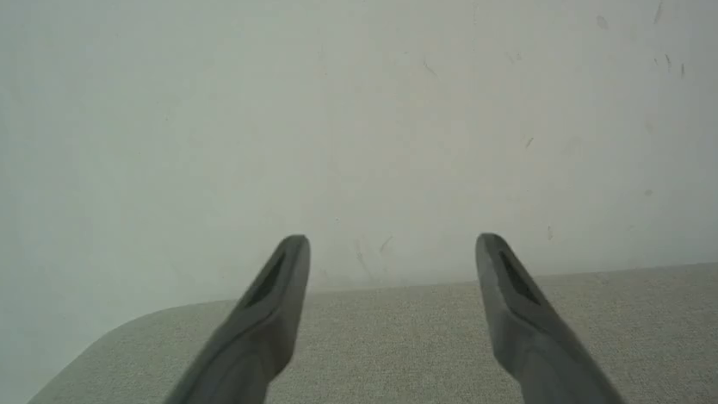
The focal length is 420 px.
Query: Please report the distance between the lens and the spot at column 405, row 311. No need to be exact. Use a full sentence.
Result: The picture puts the spot at column 405, row 311 at a depth of 423 mm.
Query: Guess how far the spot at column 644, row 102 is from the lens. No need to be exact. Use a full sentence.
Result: The spot at column 644, row 102 is at a depth of 468 mm.
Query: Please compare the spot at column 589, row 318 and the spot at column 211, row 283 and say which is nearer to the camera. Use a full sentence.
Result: Of the spot at column 589, row 318 and the spot at column 211, row 283, the lower depth value goes to the spot at column 589, row 318.
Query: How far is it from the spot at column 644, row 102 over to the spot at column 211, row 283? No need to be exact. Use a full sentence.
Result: Going straight from the spot at column 644, row 102 to the spot at column 211, row 283 covers 650 mm.
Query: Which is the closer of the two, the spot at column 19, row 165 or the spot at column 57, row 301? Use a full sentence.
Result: Looking at the spot at column 19, row 165 and the spot at column 57, row 301, what sits nearer the lens is the spot at column 19, row 165.
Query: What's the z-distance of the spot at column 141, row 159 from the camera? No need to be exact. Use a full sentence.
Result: The distance from the camera to the spot at column 141, row 159 is 609 mm.
